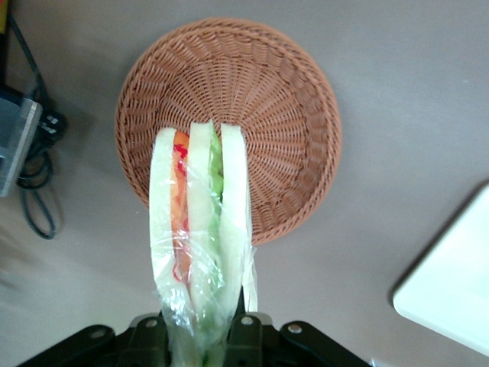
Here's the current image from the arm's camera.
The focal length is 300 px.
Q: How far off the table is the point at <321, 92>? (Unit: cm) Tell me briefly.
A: Relative to the table, the height of the point at <321, 92> is 6.0 centimetres.
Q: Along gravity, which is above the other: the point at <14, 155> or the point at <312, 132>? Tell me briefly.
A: The one that's higher is the point at <14, 155>.
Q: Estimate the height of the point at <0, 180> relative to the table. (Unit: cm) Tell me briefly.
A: Relative to the table, the height of the point at <0, 180> is 8.5 centimetres.
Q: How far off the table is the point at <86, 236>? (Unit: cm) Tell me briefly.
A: Relative to the table, the height of the point at <86, 236> is 0.0 centimetres.
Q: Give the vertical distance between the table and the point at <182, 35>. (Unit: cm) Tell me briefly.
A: The point at <182, 35> is 5.4 centimetres above the table.
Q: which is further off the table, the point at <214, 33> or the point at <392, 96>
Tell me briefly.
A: Of the point at <214, 33> and the point at <392, 96>, the point at <214, 33> is higher.
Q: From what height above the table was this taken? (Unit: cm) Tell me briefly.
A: The camera is 42.2 centimetres above the table.
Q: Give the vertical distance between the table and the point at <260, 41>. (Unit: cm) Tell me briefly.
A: Measured up from the table, the point at <260, 41> is at 4.8 centimetres.
